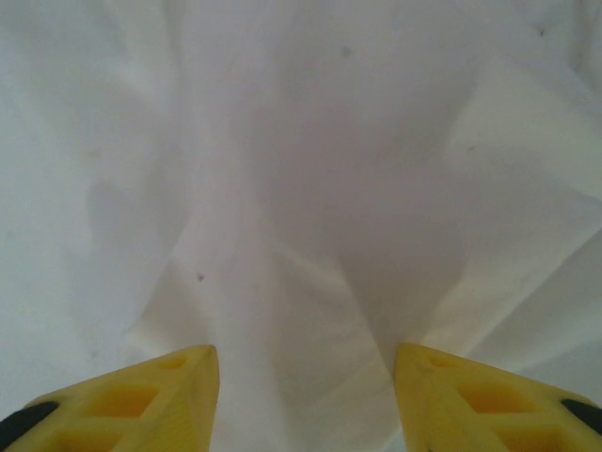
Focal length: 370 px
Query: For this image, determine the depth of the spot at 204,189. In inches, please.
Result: 4.8
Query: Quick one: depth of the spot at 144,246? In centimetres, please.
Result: 13.4
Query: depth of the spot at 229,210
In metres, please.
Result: 0.122
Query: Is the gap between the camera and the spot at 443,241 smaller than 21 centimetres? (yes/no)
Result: Yes.
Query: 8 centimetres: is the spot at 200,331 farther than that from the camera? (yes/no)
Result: Yes.
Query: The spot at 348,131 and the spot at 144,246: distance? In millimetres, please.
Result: 84
